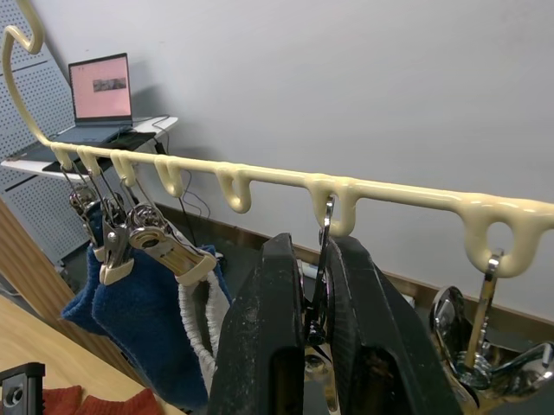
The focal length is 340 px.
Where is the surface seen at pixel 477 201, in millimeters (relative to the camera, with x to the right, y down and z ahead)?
(48, -1, 81)

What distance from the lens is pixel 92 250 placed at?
192 millimetres

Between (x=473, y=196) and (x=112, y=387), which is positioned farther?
(x=112, y=387)

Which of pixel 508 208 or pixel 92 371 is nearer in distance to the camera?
pixel 508 208

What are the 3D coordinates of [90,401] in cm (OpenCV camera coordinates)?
(-18.3, 19.0, 32.0)

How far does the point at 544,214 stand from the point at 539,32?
69.5 centimetres

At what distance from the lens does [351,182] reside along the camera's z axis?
0.310ft

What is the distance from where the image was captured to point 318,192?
0.10 meters

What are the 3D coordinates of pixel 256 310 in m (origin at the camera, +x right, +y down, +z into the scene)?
(-0.004, 0.020, 0.065)

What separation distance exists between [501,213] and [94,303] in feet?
0.65

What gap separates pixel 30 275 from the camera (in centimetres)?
42.7

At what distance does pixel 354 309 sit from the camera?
6.5cm

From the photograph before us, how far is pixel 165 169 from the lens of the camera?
0.15m

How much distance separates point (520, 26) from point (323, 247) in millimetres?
709

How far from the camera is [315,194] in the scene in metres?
0.10

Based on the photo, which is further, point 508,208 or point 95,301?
point 95,301

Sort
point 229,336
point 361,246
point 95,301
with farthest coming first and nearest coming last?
point 95,301 → point 361,246 → point 229,336

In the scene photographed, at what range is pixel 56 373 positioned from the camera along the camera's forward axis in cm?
36.6

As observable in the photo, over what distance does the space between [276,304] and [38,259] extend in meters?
0.48

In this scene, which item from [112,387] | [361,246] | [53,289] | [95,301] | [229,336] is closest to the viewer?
[229,336]

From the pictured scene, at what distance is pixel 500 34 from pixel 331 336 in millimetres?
726

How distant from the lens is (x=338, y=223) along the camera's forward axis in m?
0.10

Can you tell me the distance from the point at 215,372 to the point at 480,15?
751 mm
